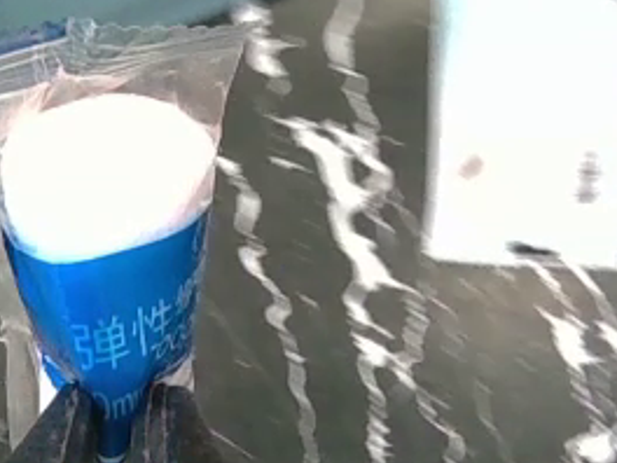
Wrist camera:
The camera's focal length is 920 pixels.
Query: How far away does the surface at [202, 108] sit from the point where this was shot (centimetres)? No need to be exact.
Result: Around 14 cm.
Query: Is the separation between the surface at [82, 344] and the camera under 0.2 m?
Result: Yes.
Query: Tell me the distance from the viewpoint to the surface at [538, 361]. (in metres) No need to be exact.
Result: Around 0.32 m.
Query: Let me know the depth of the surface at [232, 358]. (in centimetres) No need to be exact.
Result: Around 35 cm.
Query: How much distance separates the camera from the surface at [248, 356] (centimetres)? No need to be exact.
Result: Around 34 cm.
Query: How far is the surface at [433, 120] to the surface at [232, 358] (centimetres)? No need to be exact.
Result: Around 11 cm.
